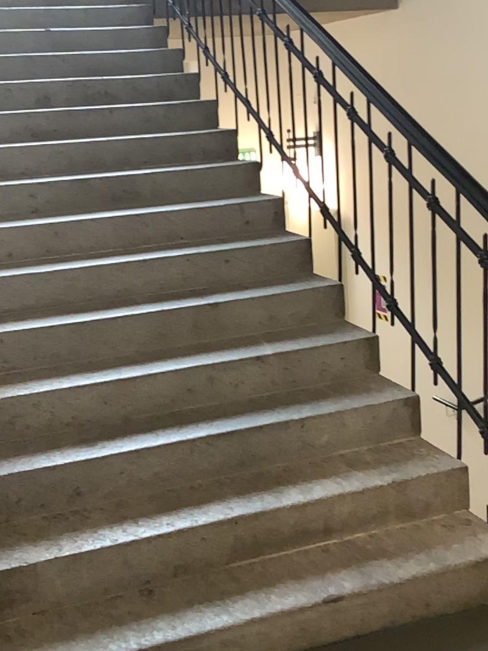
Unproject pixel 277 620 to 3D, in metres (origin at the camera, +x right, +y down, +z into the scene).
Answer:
(0.09, 0.80, 2.68)

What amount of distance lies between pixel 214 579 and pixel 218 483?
344 mm

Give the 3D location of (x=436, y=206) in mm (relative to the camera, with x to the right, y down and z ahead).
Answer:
(666, -411, 3311)

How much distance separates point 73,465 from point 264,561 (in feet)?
2.22

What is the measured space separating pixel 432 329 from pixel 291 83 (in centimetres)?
157

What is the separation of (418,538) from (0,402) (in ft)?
4.77

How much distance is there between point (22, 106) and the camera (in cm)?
485

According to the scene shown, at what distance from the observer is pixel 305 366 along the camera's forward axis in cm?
358

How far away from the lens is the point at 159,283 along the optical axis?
388 cm

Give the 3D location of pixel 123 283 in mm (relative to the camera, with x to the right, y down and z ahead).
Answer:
(-482, -166, 3856)

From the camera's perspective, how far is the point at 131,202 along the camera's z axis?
4339 millimetres

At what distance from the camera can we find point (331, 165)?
13.2 feet

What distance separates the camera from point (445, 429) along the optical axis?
3435 millimetres

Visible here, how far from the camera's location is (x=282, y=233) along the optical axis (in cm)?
431

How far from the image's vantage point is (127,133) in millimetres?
4781

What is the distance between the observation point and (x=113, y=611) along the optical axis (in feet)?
8.87
